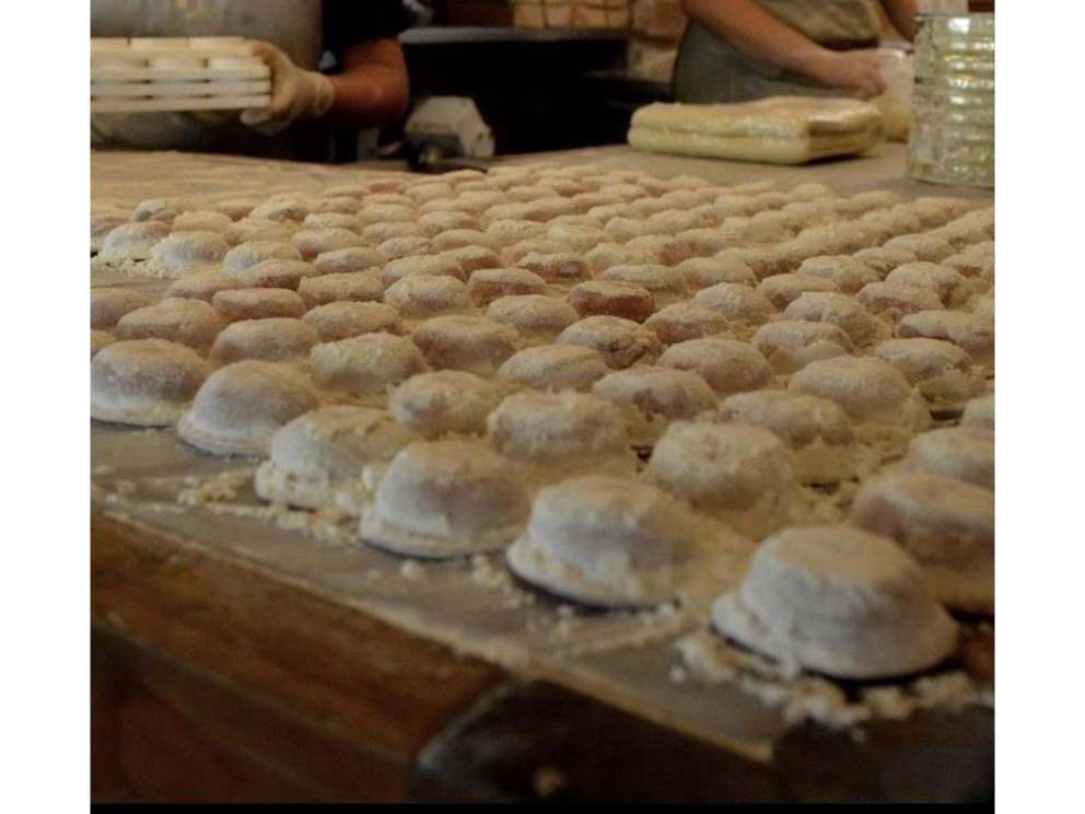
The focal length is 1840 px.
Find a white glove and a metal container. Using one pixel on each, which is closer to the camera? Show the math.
White glove: pixel (289, 93), depth ≈ 203.7 cm
Metal container: pixel (954, 102), depth ≈ 176.0 cm
Depths: 176.0 < 203.7
Closer to the camera: metal container
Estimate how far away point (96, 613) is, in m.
0.733
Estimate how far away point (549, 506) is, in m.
0.770
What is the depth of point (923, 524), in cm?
76.0
